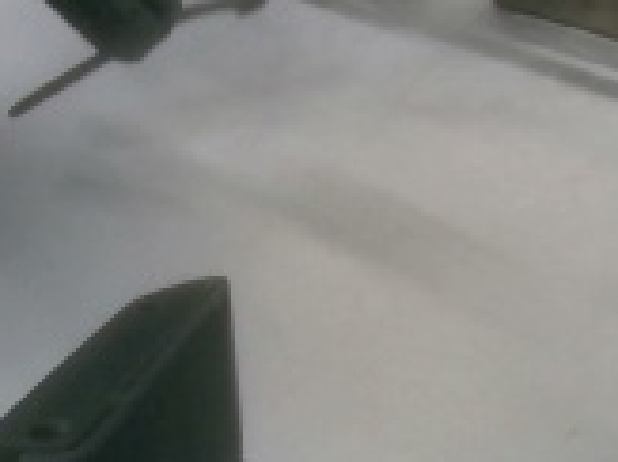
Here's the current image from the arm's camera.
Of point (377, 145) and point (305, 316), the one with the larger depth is point (377, 145).
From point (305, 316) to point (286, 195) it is 2 inches.
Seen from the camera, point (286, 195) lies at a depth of 11 inches.
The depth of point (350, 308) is 9 inches.
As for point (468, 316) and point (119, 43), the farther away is point (119, 43).
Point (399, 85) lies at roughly 12 inches from the camera.
